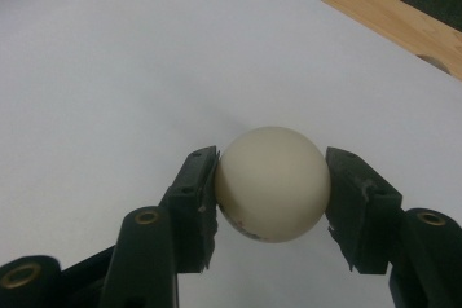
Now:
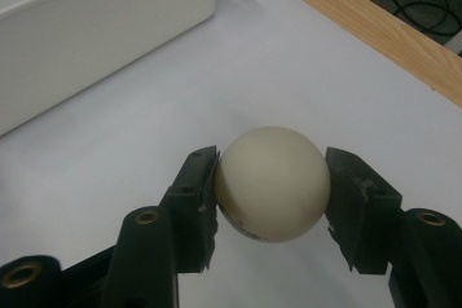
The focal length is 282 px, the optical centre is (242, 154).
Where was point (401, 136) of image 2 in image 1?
[275, 33]
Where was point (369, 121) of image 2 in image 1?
[244, 23]
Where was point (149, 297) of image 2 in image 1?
on the gripper
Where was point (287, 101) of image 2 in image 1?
[162, 12]
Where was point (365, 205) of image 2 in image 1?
on the gripper
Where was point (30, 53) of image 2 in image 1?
out of view
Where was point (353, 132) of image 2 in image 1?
[228, 34]
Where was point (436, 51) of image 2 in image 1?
out of view
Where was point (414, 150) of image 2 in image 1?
[287, 45]
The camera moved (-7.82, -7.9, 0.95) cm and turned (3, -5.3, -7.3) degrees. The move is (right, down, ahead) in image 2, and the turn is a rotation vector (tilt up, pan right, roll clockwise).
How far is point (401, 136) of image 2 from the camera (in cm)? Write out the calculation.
Same point in image 1: (275, 33)
Lens distortion: small
Corrected for the turn = (275, 33) rotated by (-3, 5.3, 7.3) degrees = (315, 55)
Shift in x = 315 - 401 = -86 px
Pixels from centre = 315 - 242 = 73 px
Depth = (focal length * move right - pixels from centre * move ahead) / shift = (282 * (-7.82) - 73 * 0.95) / (-86) = (-2205.24 - 69.35) / (-86) = -2274.59 / (-86) = 26.4 cm
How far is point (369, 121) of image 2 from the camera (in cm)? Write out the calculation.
Same point in image 1: (244, 23)
Lens distortion: small
Corrected for the turn = (244, 23) rotated by (-3, 5.3, 7.3) degrees = (285, 43)
Shift in x = 285 - 369 = -84 px
Pixels from centre = 285 - 242 = 43 px
Depth = (focal length * move right - pixels from centre * move ahead) / shift = (282 * (-7.82) - 43 * 0.95) / (-84) = (-2205.24 - 40.85) / (-84) = -2246.09 / (-84) = 26.7 cm
